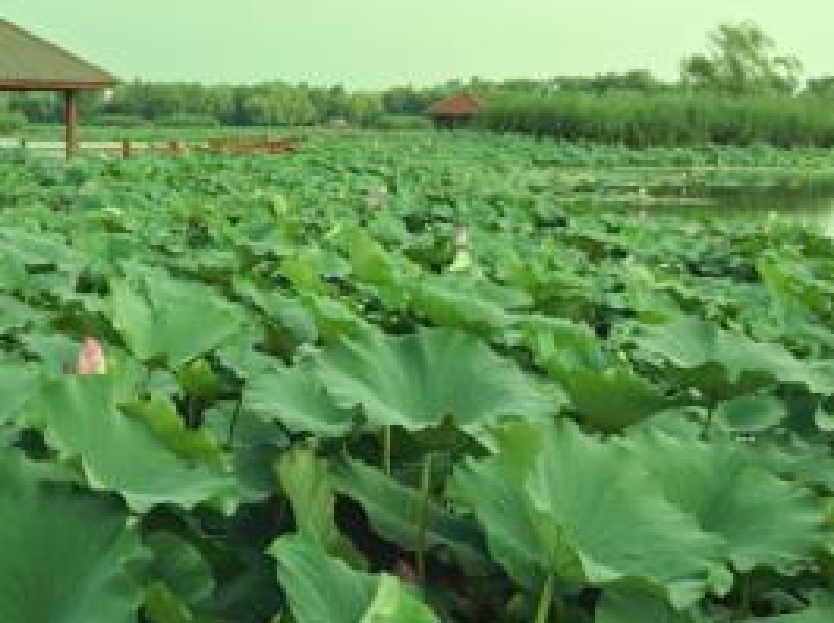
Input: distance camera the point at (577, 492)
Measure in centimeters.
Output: Around 202.5 centimeters.
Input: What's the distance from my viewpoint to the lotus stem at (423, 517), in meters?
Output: The camera is 2.062 meters from the lotus stem at (423, 517).
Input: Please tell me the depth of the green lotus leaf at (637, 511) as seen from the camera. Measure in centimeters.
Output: Maybe 202.2 centimeters.
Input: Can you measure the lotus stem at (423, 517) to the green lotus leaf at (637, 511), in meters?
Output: I get 0.295 meters.
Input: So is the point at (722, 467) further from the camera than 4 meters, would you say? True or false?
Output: false
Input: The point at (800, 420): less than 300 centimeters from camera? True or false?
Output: true
